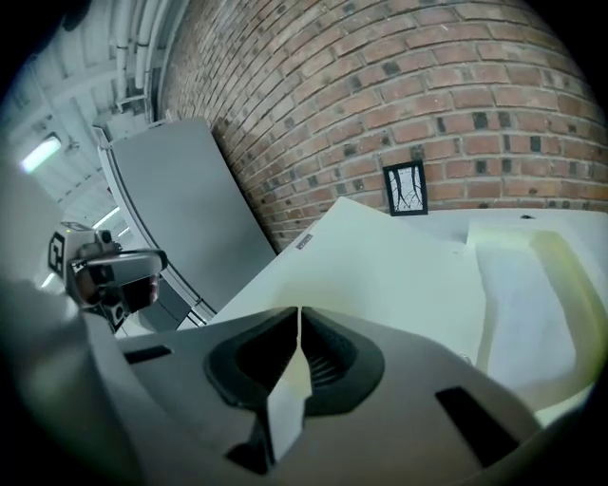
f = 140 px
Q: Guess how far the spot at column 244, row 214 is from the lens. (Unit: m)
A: 0.770 m
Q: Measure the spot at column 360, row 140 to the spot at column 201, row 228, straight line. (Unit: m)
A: 0.734 m
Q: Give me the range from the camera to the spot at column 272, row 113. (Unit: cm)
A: 44.5 cm
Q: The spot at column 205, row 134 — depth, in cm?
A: 57.6 cm
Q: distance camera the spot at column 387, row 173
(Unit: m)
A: 0.361 m
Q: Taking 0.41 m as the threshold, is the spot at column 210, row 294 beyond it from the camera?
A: yep
